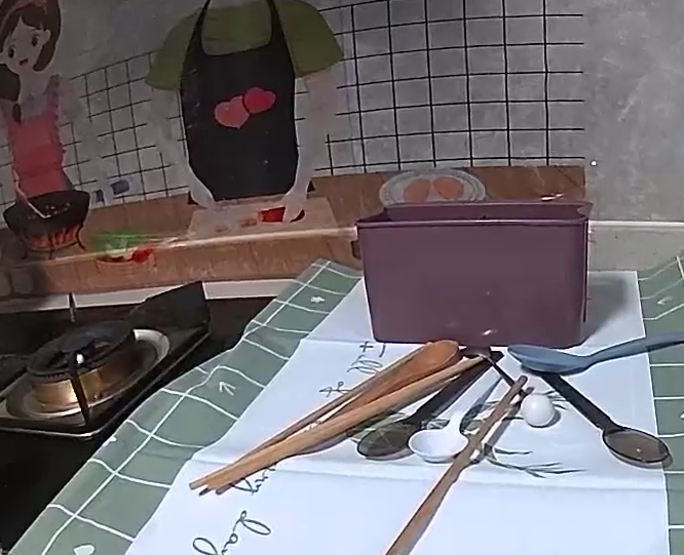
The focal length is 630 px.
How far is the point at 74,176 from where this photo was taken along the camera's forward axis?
871 mm

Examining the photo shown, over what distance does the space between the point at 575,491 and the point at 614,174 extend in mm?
404

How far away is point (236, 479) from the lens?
1.222ft

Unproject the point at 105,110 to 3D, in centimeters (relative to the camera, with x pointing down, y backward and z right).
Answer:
(-23.4, -81.5, -33.7)

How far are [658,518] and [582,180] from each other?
0.424m

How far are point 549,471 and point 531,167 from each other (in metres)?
0.390

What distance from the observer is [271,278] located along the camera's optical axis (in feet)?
2.558

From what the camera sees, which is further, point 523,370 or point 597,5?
point 597,5

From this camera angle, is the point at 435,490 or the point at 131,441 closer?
the point at 435,490

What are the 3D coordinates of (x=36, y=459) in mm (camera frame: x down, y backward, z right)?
(130, -455, -255)

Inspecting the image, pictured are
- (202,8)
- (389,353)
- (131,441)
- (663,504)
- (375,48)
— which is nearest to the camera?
(663,504)

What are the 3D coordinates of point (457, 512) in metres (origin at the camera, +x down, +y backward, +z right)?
(0.124, -0.313, 0.058)

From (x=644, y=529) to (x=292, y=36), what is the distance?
24.30 inches

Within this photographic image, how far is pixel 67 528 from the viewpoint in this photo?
0.344 metres

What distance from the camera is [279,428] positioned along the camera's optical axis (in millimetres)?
440

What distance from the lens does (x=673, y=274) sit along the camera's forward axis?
21.77 inches

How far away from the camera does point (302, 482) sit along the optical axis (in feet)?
1.192

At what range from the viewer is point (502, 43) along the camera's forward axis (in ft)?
1.984

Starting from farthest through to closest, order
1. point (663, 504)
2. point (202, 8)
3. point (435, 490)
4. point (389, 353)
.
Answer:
point (202, 8) → point (389, 353) → point (435, 490) → point (663, 504)

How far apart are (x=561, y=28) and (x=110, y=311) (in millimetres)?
617

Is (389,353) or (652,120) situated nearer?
(389,353)

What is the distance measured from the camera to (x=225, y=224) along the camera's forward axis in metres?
0.799

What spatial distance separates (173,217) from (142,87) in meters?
0.179
